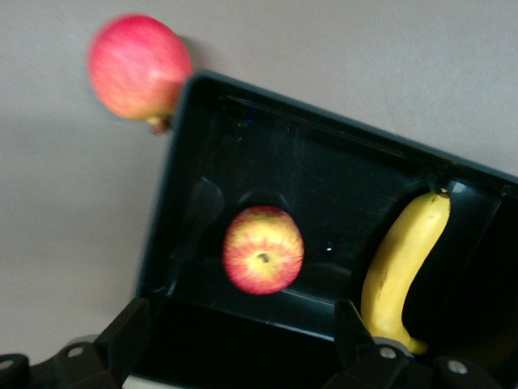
Operator: Estimate depth: the banana seen at (416,230).
Robot: The camera is 0.286 meters from the banana seen at (416,230).
Operator: Verify: width of the apple seen at (263,245) > 0.1 meters? Yes or no?
Robot: no
Operator: Which is the far one, the box seen at (248,145) or the apple seen at (263,245)?
Robot: The farther one is the box.
